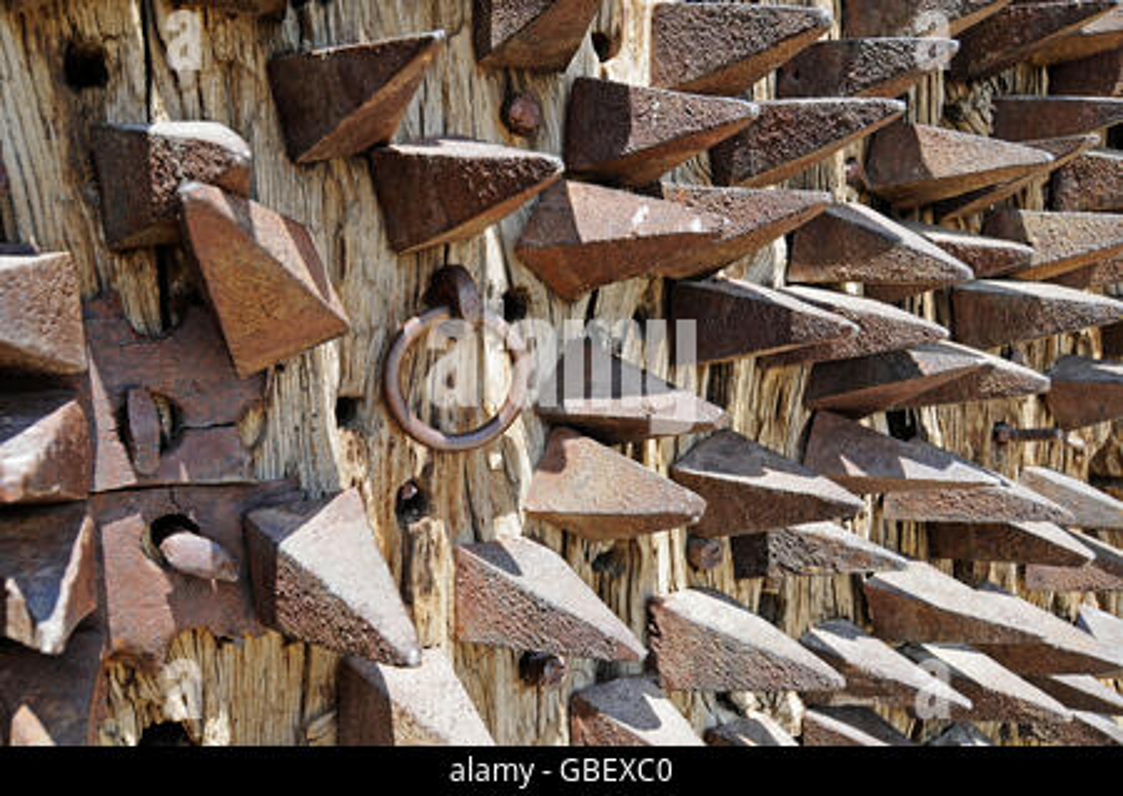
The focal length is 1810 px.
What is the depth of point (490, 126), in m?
0.970
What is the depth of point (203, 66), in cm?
85.9
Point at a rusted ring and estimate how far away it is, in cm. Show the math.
Location: (425, 427)
Edges: (383, 375), (525, 390)
Apparent span = √((525 − 383)² + (390 − 375)²) = 143 px
Real span ≈ 7.3 cm
Distance = focal length × real span / apparent span = 1810 × 7.3 / 143 = 92.4 cm
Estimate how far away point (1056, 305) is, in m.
1.260
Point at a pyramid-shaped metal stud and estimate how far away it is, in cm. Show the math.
Location: (607, 235)
Edges: (515, 248), (724, 225)
Apparent span = √((724 − 515)² + (248 − 225)²) = 210 px
Real span ≈ 11.4 cm
Distance = focal length × real span / apparent span = 1810 × 11.4 / 210 = 98.3 cm
